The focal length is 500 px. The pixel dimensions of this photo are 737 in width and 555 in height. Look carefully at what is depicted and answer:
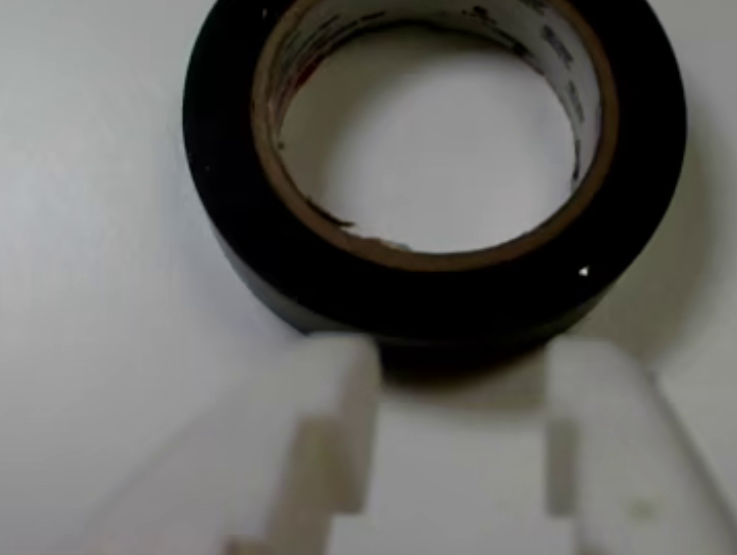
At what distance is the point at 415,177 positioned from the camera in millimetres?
226

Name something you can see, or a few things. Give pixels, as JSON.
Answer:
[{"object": "black tape roll", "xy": [432, 116]}]

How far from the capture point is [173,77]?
0.808 feet

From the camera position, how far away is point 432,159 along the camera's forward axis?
8.92 inches

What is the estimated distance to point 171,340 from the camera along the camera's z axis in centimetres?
22.7
